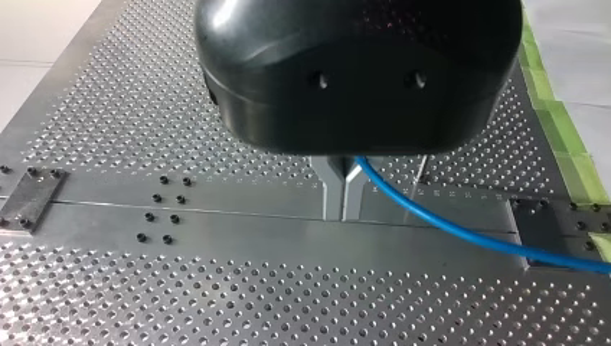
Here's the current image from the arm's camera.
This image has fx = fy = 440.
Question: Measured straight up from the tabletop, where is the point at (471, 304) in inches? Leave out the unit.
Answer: 0.0

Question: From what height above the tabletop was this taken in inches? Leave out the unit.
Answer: 17.1

